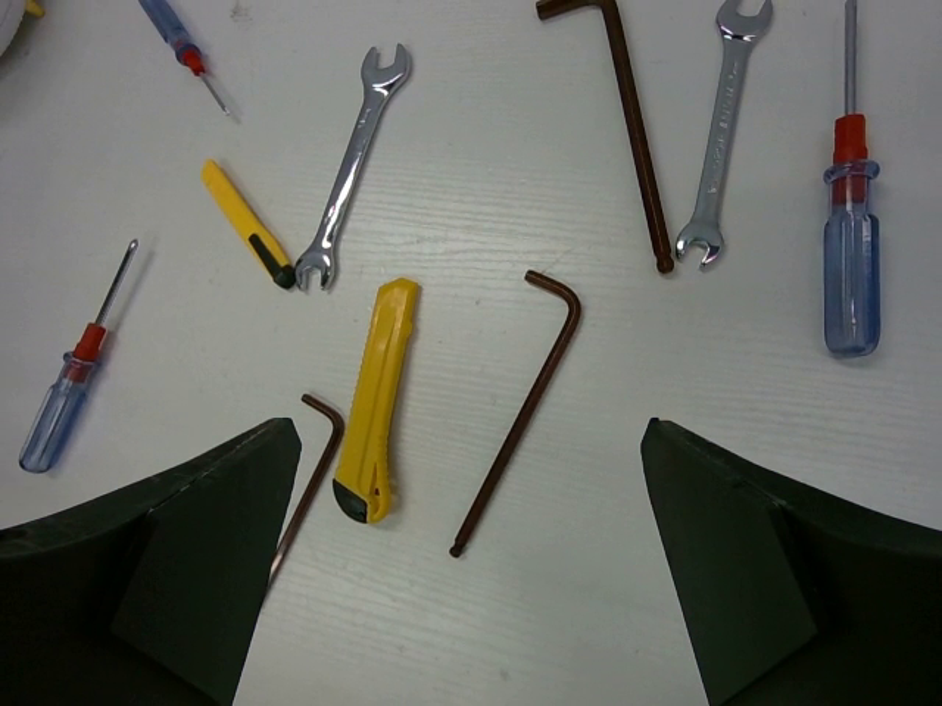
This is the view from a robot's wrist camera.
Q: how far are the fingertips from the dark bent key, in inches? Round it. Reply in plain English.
Estimated at 5 inches.

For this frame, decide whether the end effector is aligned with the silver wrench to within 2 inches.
No.

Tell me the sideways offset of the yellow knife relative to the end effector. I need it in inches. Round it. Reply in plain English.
Best guess: 2 inches left.

